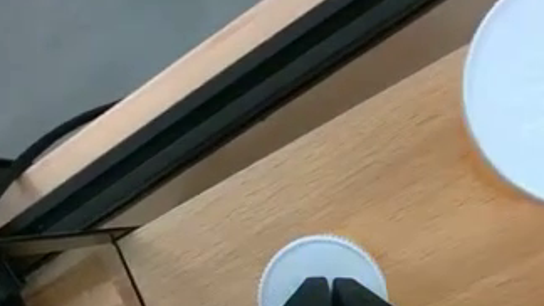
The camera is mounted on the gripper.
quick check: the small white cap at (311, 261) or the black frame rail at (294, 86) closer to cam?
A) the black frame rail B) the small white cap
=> B) the small white cap
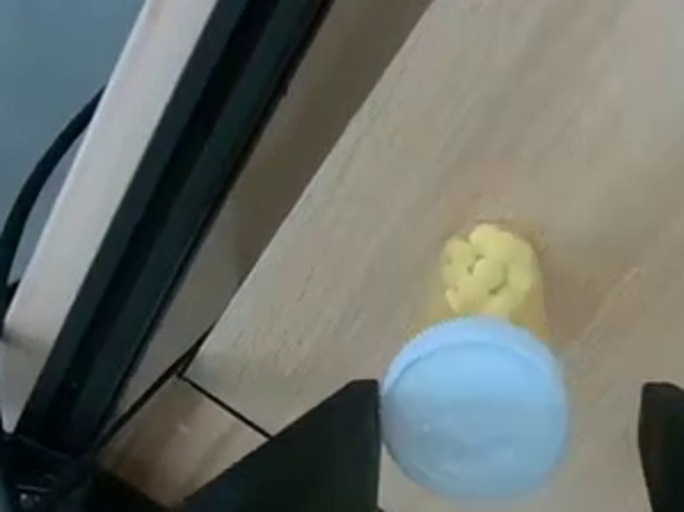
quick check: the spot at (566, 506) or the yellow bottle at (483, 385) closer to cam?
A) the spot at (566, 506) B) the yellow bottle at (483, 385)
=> B) the yellow bottle at (483, 385)
